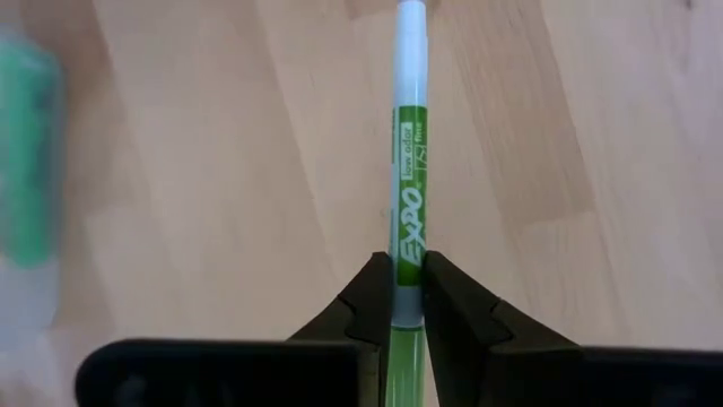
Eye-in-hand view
Tell which is farther away: pixel (x=681, y=92) or the green marker at (x=408, y=180).
Answer:
pixel (x=681, y=92)
40 centimetres: is pixel (x=593, y=261) farther than that from the camera?
Answer:
nope
Camera-to-pixel (x=522, y=331) range? (in cm) Digits only.
Answer:
6.1
Looking at this photo, what's the depth of pixel (x=469, y=248)? (in cm) Digits only.
Answer:
19.5
For this image, determine the depth of pixel (x=590, y=74). (in cm) Digits only.
Answer:
18.9
How far back from the lens is pixel (x=267, y=35)? (in cm) Digits only.
Answer:
20.7
What distance is pixel (x=171, y=100) from the camera at? (in cm) Digits only.
Answer:
21.3
